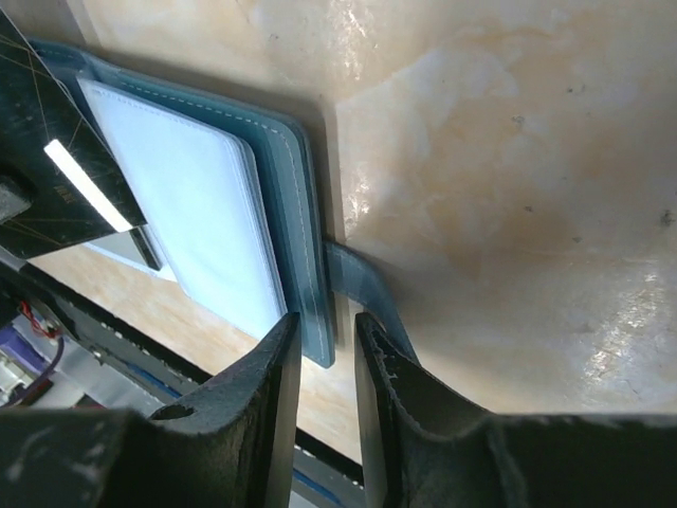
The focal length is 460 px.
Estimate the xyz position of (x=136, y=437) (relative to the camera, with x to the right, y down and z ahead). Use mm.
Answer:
(-16, 15, 37)

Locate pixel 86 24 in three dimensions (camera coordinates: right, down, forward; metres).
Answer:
(-0.069, -0.063, 0.125)

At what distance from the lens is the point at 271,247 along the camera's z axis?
0.129 meters

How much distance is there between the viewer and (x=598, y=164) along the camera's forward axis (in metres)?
0.075

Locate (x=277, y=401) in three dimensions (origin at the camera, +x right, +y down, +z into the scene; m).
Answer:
(-0.013, 0.031, 0.094)

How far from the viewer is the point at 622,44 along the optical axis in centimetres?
6.2

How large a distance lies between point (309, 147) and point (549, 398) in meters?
0.093

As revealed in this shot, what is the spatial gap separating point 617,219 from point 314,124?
2.51 inches

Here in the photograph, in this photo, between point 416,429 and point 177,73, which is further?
point 177,73

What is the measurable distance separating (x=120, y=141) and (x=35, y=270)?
14.56 inches

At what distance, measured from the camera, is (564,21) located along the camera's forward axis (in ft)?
0.211

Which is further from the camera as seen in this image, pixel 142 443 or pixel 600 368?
pixel 600 368

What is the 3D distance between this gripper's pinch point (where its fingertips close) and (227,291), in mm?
39

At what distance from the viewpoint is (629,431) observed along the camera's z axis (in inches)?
1.28

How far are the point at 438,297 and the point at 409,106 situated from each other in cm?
5.4

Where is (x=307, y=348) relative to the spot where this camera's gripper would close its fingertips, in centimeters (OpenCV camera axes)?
(-0.8, 1.3, 1.8)

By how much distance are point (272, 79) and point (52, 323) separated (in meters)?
0.455

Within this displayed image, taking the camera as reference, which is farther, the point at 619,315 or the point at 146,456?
the point at 619,315

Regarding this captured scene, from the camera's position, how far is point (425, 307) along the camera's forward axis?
12.7 cm

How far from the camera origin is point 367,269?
0.417 feet

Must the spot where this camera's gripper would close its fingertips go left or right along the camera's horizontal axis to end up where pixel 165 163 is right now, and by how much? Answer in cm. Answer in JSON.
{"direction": "left", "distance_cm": 4.5}

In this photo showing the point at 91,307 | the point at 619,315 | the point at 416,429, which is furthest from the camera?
the point at 91,307

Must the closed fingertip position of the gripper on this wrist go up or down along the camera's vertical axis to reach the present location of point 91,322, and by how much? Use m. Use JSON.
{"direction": "down", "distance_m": 0.039}

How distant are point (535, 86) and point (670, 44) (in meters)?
0.018

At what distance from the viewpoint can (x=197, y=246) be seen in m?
0.152

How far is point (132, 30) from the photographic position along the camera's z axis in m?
0.116

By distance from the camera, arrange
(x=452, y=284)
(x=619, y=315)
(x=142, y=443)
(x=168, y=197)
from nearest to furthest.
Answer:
(x=142, y=443) → (x=619, y=315) → (x=452, y=284) → (x=168, y=197)
